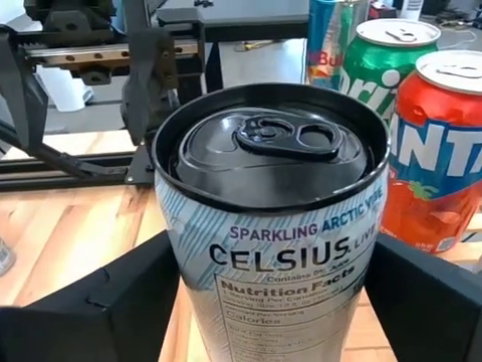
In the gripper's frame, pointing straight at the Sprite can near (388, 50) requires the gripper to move up.
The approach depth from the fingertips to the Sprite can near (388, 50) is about 13.3 centimeters.
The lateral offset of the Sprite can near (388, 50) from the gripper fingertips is 8.5 centimeters right.
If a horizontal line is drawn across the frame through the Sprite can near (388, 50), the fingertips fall below it.
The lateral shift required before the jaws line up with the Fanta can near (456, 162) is 10.2 centimeters right.
